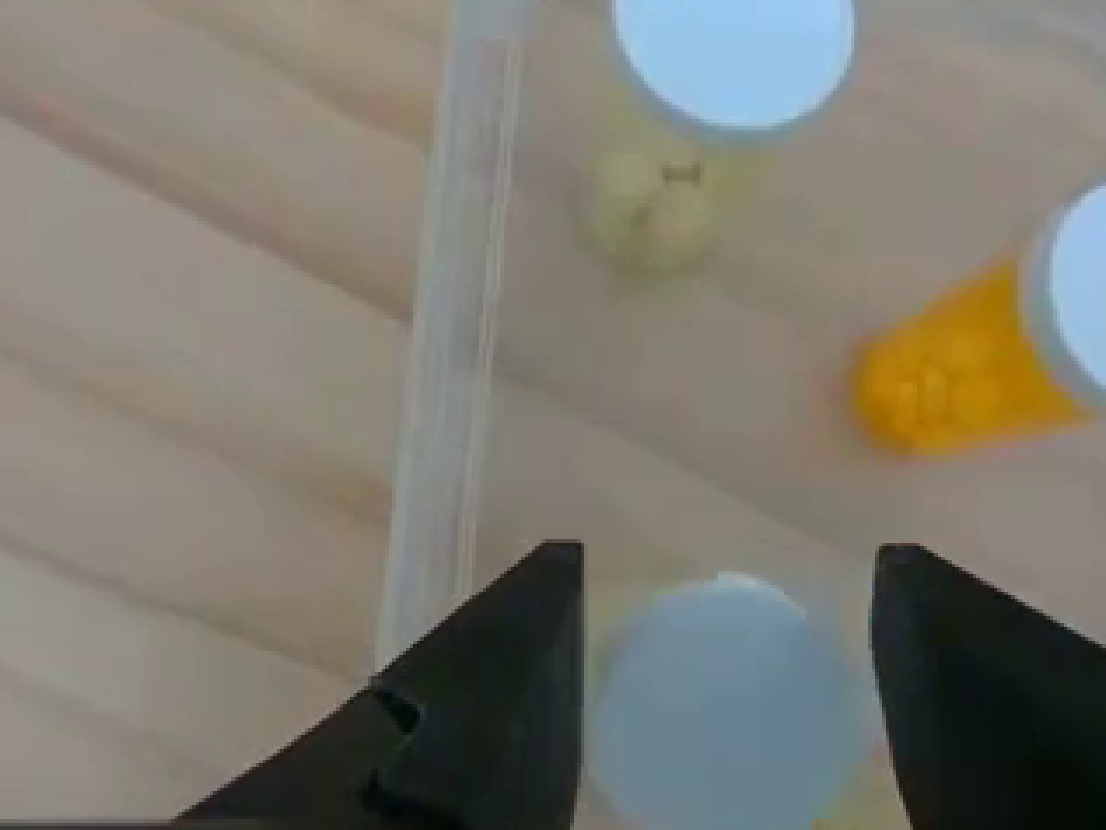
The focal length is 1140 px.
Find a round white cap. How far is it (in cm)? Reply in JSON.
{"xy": [726, 705], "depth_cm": 9.9}
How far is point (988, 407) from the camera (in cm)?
15.0
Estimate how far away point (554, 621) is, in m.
0.09
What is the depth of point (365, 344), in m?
0.18
